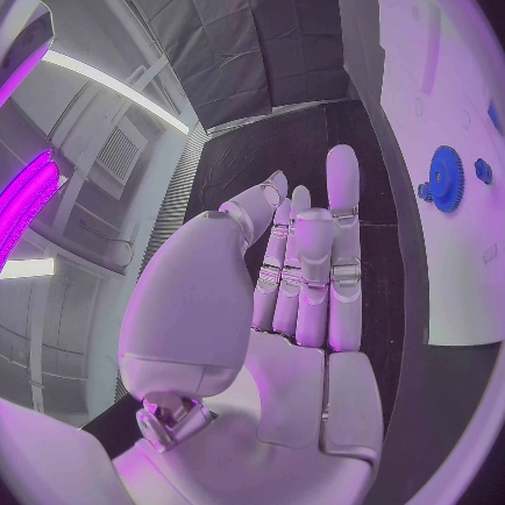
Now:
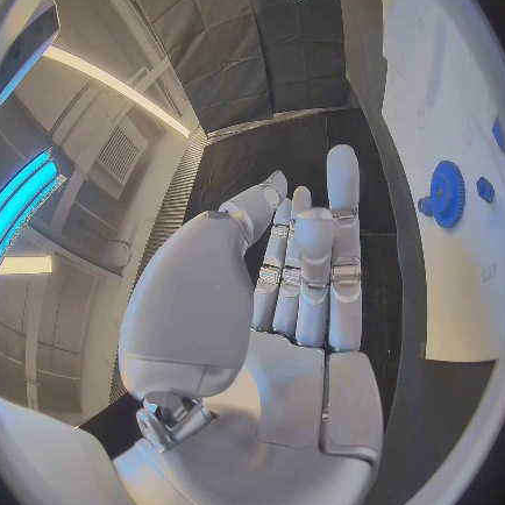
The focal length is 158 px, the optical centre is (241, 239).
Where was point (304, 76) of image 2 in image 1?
[302, 69]
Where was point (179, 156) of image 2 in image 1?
[179, 153]
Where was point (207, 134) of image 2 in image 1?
[206, 130]
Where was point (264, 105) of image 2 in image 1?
[263, 99]
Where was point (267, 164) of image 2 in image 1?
[266, 157]
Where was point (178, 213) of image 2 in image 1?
[179, 210]
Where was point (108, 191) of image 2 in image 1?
[109, 191]
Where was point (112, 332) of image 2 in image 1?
[116, 331]
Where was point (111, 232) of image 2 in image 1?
[112, 231]
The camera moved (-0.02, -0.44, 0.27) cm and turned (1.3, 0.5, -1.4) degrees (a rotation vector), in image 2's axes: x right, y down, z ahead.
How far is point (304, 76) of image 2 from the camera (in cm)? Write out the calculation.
Match in image 1: (302, 69)
Lens distortion: too large to triangulate
Depth ≈ 81.9 cm
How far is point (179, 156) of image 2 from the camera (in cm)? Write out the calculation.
Match in image 1: (179, 153)
Lens distortion: too large to triangulate
Depth ≈ 165.7 cm
